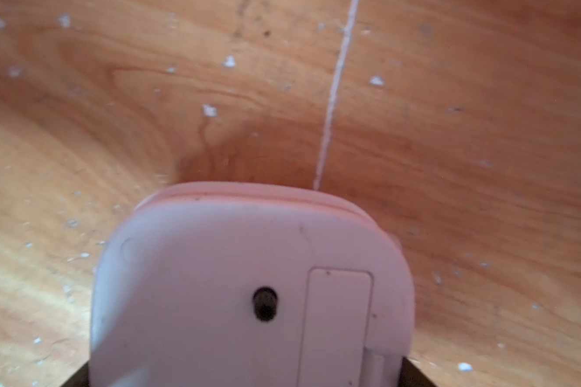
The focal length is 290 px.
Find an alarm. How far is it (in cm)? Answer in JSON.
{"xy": [199, 275], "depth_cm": 7.6}
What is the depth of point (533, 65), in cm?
10.6
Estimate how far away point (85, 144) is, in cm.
11.9
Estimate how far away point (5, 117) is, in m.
0.120
